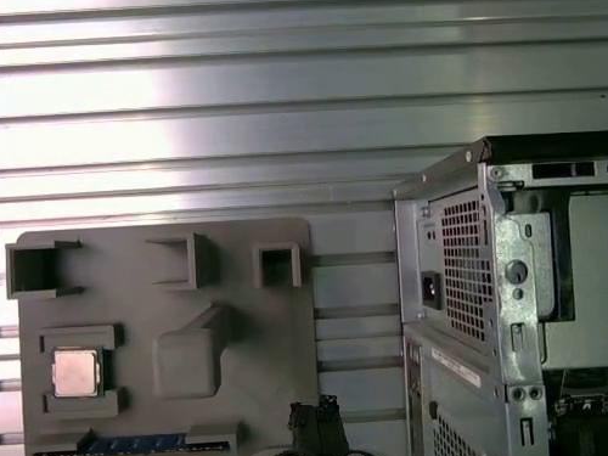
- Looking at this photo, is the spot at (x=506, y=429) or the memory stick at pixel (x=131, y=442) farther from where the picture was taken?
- the memory stick at pixel (x=131, y=442)
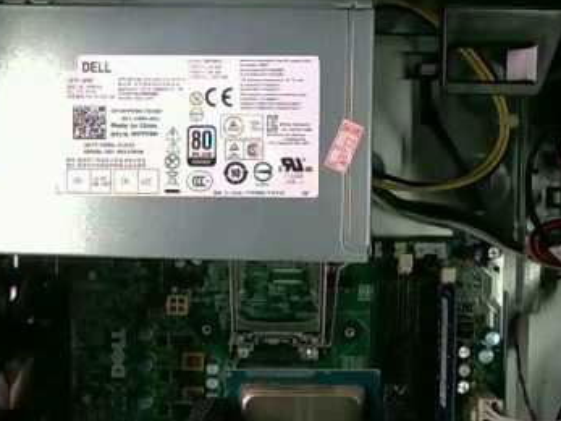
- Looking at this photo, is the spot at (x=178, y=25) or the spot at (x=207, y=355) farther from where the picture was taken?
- the spot at (x=207, y=355)
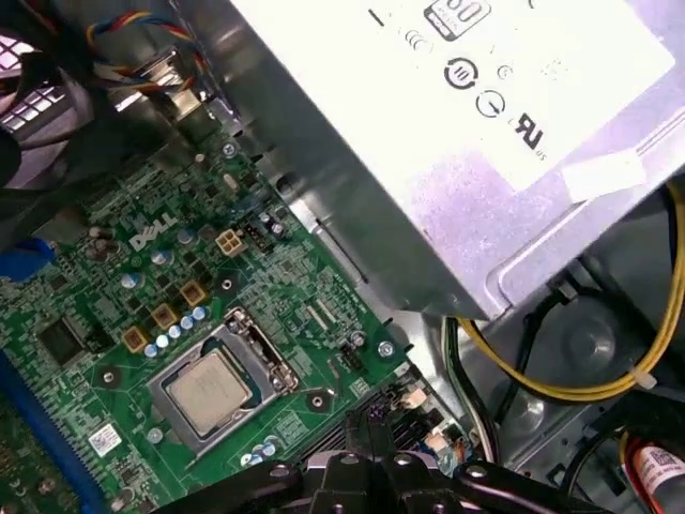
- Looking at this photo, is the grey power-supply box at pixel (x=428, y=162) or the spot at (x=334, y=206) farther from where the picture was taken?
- the spot at (x=334, y=206)
